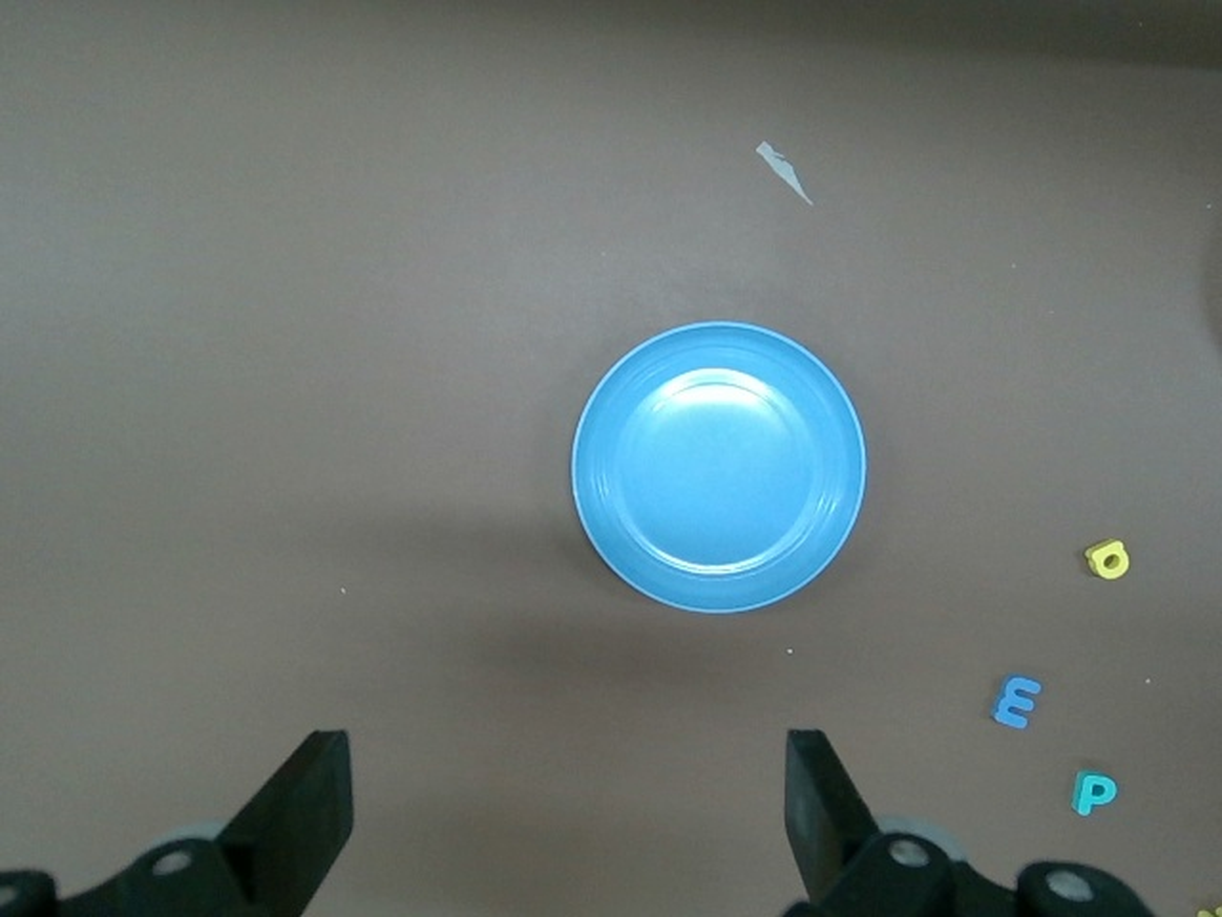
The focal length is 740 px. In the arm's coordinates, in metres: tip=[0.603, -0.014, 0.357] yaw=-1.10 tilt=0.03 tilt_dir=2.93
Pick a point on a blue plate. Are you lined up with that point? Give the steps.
Blue plate: pixel (718, 447)
Going straight down, the gripper lands at: (613, 499)
Offset right in the picture: about 0.074 m
Offset up in the picture: about 0.033 m
Picture right, in the arm's axes = (cos(yaw), sin(yaw)) = (cos(-1.10), sin(-1.10)) = (0.454, -0.891)
Picture up, in the arm's axes = (-sin(yaw), cos(yaw)) = (0.891, 0.454)
Move = offset right * picture right + offset up * picture up = 0.074 * (0.454, -0.891) + 0.033 * (0.891, 0.454) = (0.063, -0.051) m
Goal = tip + move = (0.603, -0.014) + (0.063, -0.051) = (0.666, -0.065) m
Distance to move = sqrt(0.063^2 + (-0.051)^2) = 0.081 m
Lined up (within 0.02 m)? 0.081 >= 0.02, so no
